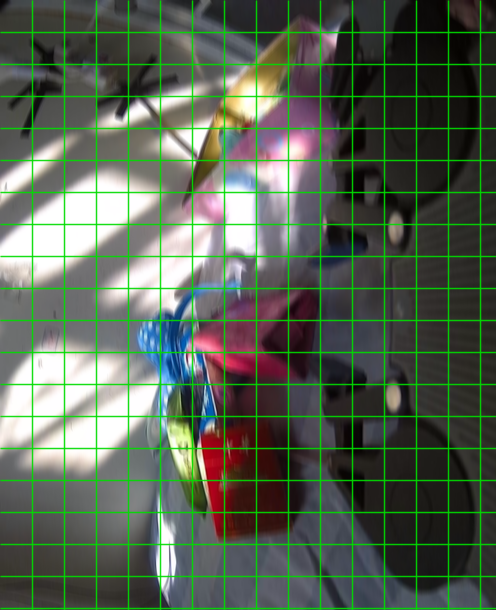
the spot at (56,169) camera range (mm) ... 351
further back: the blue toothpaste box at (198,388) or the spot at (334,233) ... blue toothpaste box at (198,388)
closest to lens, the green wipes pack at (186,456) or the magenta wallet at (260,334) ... magenta wallet
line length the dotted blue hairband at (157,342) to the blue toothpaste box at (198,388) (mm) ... 126
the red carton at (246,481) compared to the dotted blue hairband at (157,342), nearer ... red carton
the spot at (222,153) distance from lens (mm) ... 379
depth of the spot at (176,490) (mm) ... 347
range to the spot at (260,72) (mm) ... 412
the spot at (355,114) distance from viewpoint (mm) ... 69
